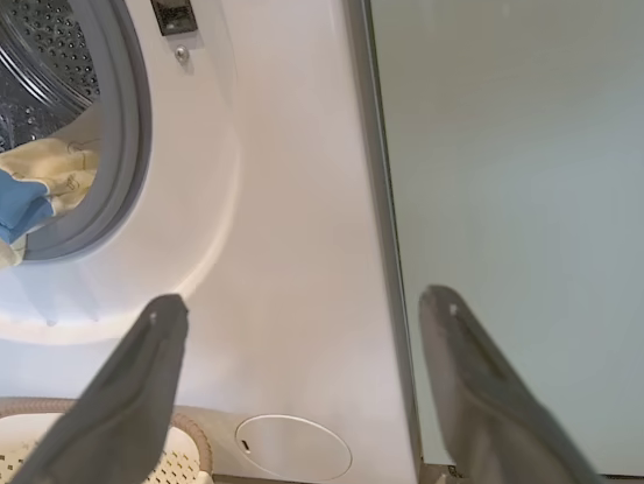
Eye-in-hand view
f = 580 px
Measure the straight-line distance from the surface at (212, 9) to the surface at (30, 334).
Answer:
364 mm
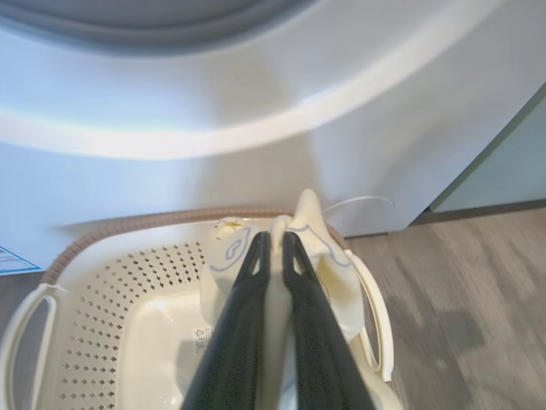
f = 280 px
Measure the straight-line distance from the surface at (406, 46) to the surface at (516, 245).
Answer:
480 mm
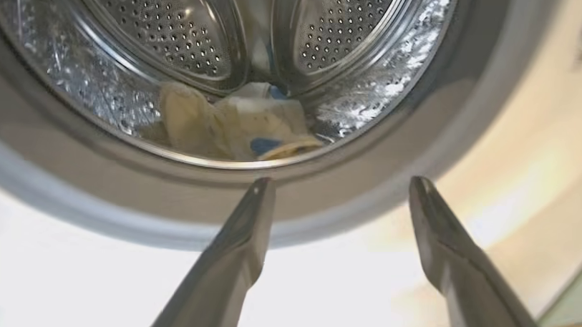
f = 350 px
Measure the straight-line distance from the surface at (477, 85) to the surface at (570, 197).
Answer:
126 mm
